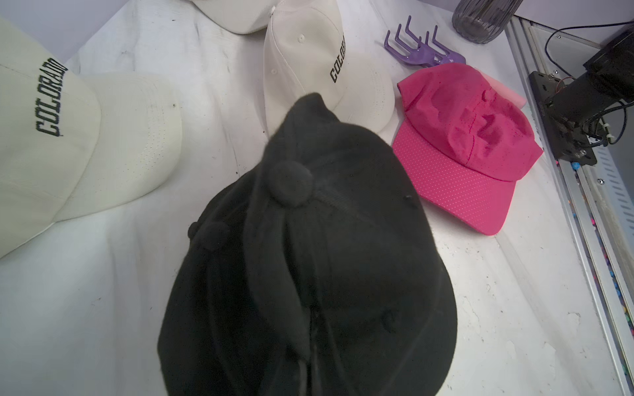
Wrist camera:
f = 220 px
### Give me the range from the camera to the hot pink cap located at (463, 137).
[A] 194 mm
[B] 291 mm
B

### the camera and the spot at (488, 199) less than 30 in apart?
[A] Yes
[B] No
A

